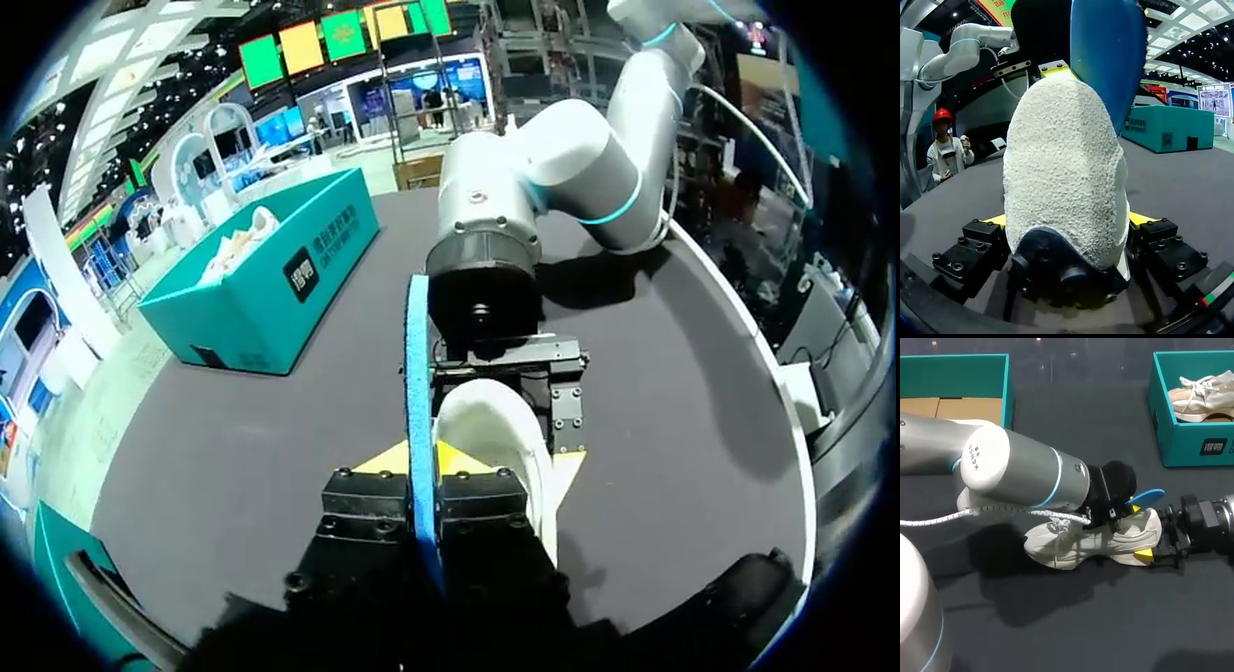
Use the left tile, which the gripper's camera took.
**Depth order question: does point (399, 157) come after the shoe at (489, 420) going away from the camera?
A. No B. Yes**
B.

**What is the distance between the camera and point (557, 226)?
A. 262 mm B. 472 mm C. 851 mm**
B.

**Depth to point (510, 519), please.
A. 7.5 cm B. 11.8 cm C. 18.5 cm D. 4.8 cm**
A.

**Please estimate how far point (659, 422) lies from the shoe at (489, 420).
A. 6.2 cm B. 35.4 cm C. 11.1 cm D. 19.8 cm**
D.

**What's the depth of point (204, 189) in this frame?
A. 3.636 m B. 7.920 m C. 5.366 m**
A.

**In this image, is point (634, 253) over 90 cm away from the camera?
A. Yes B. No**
B.

